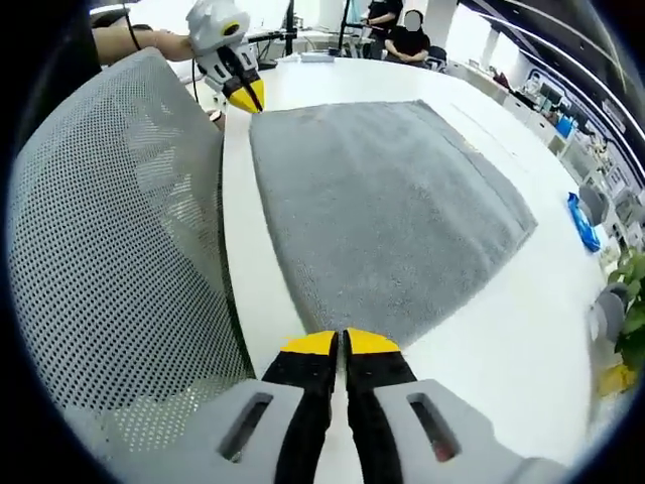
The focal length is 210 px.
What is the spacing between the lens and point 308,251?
0.574 feet

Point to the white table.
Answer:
(504, 324)

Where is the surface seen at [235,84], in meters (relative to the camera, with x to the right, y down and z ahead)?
(-0.135, -0.206, 0.213)

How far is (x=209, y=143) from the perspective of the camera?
230 mm

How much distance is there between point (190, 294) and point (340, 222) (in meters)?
0.140

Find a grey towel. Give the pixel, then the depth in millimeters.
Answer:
(383, 202), 210 millimeters

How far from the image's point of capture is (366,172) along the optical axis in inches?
9.11

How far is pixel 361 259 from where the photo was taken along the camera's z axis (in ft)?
0.572

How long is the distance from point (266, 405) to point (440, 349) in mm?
142

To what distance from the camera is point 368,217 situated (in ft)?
0.651

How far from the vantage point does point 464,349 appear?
0.136 meters

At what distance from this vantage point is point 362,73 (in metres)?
0.495

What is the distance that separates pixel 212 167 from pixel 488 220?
0.346 meters

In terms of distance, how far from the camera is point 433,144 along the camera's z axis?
0.290 metres

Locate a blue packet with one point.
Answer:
[578, 214]

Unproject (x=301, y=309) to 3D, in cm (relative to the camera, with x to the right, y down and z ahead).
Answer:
(-2.4, 5.5, 15.0)

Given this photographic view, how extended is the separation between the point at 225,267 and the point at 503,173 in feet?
1.447

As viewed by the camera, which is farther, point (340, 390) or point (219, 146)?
point (219, 146)

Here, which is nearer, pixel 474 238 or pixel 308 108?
pixel 474 238

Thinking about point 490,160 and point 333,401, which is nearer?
point 333,401
